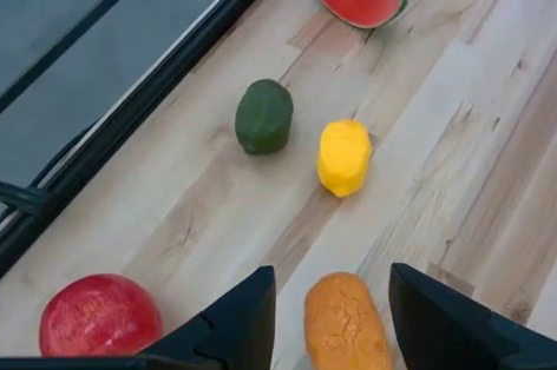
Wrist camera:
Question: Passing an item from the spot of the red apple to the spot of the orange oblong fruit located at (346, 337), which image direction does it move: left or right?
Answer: Right

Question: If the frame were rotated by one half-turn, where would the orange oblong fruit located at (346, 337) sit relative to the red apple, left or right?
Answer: Left

